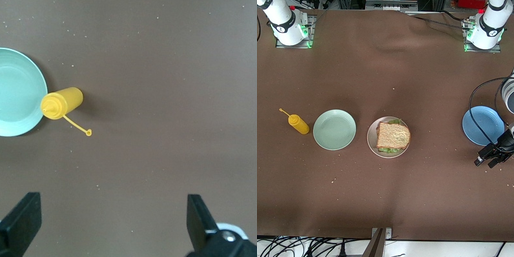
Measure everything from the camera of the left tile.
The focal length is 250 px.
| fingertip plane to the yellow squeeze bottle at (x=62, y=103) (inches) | 11 |
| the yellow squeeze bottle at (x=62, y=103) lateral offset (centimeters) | 11 left |
